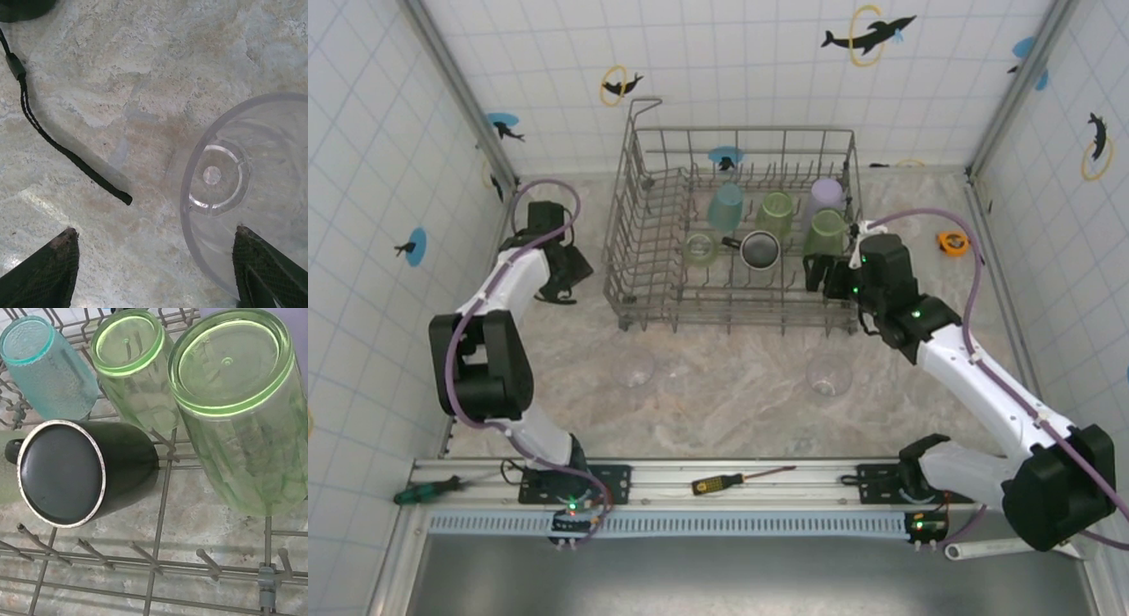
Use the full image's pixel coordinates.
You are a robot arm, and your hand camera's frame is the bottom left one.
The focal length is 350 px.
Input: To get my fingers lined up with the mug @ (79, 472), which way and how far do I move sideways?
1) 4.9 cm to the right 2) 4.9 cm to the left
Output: 2
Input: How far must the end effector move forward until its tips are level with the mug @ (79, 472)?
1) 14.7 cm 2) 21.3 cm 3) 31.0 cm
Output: 1
